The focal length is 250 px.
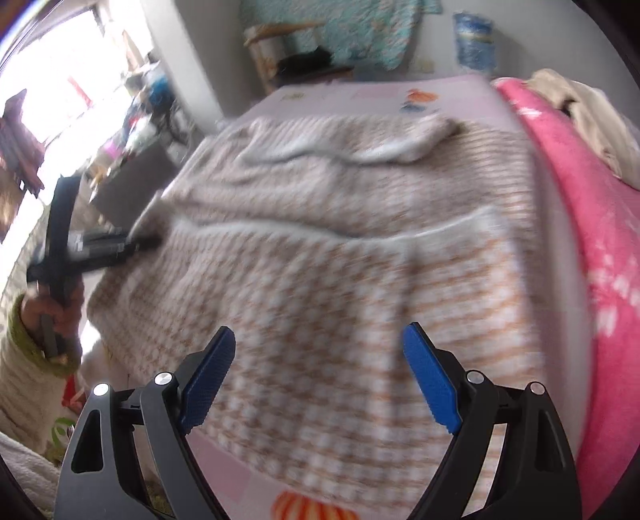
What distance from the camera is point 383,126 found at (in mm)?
239

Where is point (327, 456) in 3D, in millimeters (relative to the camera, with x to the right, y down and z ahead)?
(6, 106, 106)

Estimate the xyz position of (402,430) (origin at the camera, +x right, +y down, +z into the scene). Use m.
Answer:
(0.047, 0.090, 0.107)

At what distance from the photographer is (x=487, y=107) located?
27.3cm

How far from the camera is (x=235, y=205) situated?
0.702 ft

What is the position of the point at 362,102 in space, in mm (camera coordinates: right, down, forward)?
(88, -319, 400)

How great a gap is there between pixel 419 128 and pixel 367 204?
0.142 meters

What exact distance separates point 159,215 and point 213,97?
143.4 centimetres

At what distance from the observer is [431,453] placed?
9.4 centimetres

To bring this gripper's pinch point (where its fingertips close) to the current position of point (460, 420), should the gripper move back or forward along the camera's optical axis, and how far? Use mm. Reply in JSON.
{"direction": "back", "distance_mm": 76}

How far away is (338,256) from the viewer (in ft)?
0.522

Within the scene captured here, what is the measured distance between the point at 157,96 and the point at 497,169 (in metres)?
2.069

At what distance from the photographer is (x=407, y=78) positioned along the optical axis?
4.084ft

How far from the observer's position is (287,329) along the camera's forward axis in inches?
5.59

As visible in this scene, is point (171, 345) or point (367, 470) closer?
point (367, 470)

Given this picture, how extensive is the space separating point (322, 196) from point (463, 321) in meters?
0.132

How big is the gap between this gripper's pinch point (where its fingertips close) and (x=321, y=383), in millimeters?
31

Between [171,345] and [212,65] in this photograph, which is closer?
[171,345]

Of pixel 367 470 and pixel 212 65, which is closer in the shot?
pixel 367 470

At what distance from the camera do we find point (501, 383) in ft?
0.294

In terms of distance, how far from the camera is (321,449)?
109 millimetres

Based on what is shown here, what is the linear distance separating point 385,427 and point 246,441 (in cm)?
8.1

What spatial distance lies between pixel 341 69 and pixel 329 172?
1117 millimetres

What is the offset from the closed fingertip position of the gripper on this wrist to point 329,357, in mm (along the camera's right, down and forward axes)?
(6, 18, 7)

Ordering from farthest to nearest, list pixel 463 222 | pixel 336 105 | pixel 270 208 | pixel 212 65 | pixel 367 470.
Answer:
pixel 212 65
pixel 336 105
pixel 270 208
pixel 463 222
pixel 367 470

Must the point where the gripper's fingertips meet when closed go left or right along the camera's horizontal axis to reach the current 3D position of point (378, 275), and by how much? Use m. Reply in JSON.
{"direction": "right", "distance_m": 0.037}

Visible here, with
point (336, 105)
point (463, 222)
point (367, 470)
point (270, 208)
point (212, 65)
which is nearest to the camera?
point (367, 470)
